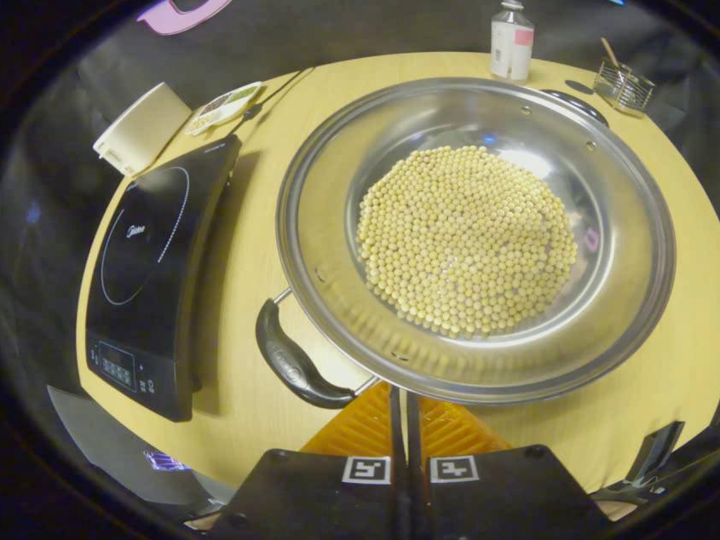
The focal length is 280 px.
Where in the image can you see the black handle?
(294, 370)

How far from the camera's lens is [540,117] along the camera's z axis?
163mm

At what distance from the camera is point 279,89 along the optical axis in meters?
0.375

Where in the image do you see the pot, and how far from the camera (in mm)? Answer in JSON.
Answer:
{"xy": [476, 238], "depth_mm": 188}

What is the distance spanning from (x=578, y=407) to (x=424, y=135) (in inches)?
11.50

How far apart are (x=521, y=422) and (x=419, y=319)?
119mm

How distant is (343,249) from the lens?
0.197 m

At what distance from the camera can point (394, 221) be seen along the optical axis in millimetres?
208

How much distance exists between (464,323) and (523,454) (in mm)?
121

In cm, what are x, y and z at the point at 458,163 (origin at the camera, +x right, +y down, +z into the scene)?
(8.3, -10.6, 21.0)

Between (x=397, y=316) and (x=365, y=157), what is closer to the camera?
(x=397, y=316)

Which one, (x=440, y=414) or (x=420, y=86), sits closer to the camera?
(x=440, y=414)

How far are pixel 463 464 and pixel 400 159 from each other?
0.241 meters

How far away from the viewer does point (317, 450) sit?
78mm

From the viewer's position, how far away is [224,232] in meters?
0.277

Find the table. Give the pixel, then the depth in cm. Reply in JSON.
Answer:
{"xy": [252, 255], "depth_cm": 25.3}

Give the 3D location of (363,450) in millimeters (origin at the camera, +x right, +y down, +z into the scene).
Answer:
(-1, 73, 78)

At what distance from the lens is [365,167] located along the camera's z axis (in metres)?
0.219

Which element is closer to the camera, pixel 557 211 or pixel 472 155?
pixel 557 211

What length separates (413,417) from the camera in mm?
98

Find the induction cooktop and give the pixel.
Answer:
(148, 276)
